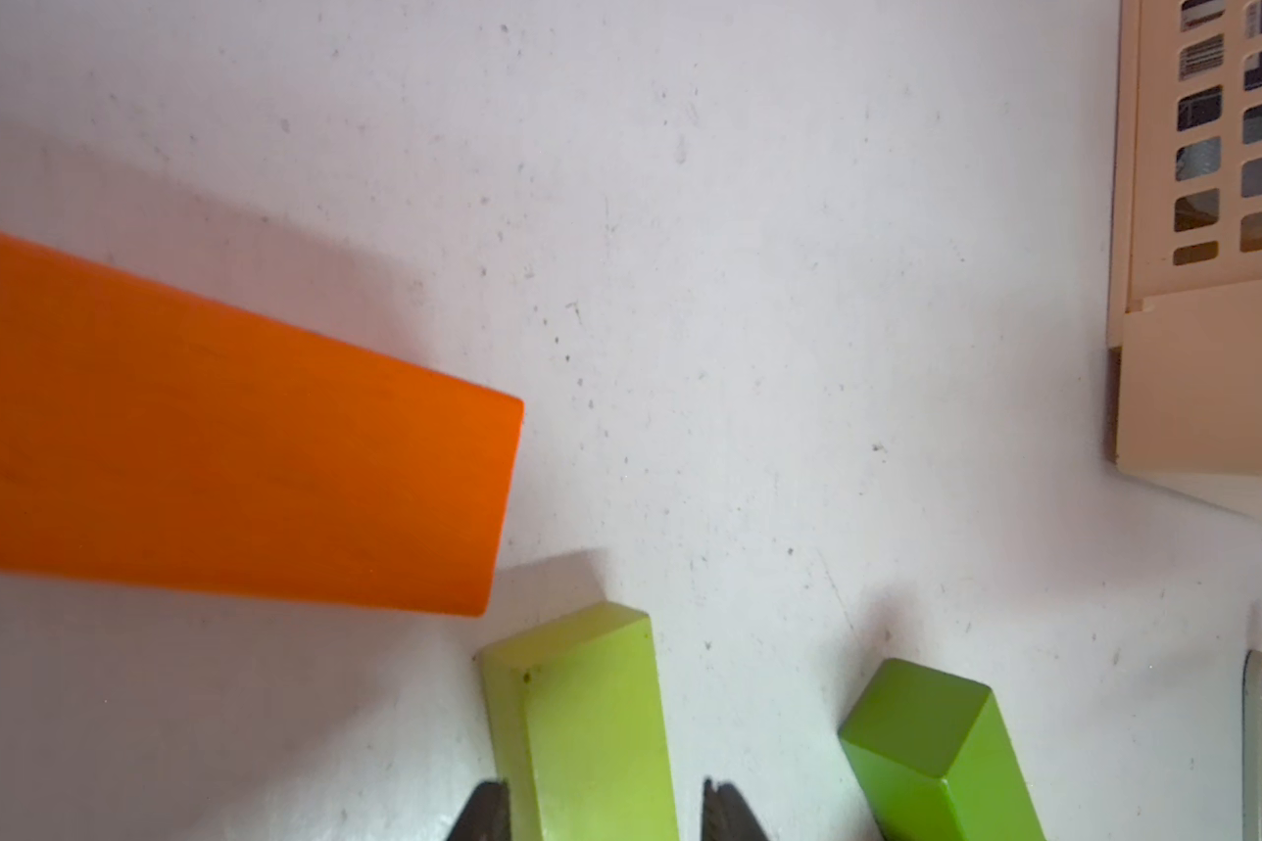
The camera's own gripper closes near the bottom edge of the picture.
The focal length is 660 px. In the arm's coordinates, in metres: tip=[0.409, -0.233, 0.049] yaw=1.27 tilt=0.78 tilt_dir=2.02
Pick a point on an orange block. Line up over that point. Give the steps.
Orange block: at (156, 438)
Where the gripper would land: (528, 769)
Offset right in the picture ≈ -0.054 m
Offset up in the picture ≈ 0.051 m
Picture right, in the arm's axes = (cos(yaw), sin(yaw)) = (cos(1.27), sin(1.27)) = (0.296, 0.955)
Picture up, in the arm's axes = (-sin(yaw), cos(yaw)) = (-0.955, 0.296)
Move = offset right * picture right + offset up * picture up = -0.054 * (0.296, 0.955) + 0.051 * (-0.955, 0.296) = (-0.065, -0.036) m
Goal = tip + move = (0.409, -0.233) + (-0.065, -0.036) = (0.344, -0.269) m
Length of the move = sqrt((-0.065)^2 + (-0.036)^2) = 0.074 m
Lined up to begin with (within 0.02 m)? 0.074 >= 0.02, so no
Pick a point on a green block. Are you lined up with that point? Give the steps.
Green block: at (926, 735)
Where the gripper would land: (528, 769)
Offset right in the picture ≈ 0.111 m
Offset up in the picture ≈ -0.016 m (as if seen from straight overhead; perspective puts the point's pixel above the landing spot)
Picture right, in the arm's axes = (cos(yaw), sin(yaw)) = (cos(1.27), sin(1.27)) = (0.296, 0.955)
Picture up, in the arm's axes = (-sin(yaw), cos(yaw)) = (-0.955, 0.296)
Move = offset right * picture right + offset up * picture up = 0.111 * (0.296, 0.955) + (-0.016) * (-0.955, 0.296) = (0.048, 0.101) m
Goal = tip + move = (0.409, -0.233) + (0.048, 0.101) = (0.457, -0.132) m
Length of the move = sqrt(0.048^2 + 0.101^2) = 0.112 m
Lined up (within 0.02 m)? 0.112 >= 0.02, so no
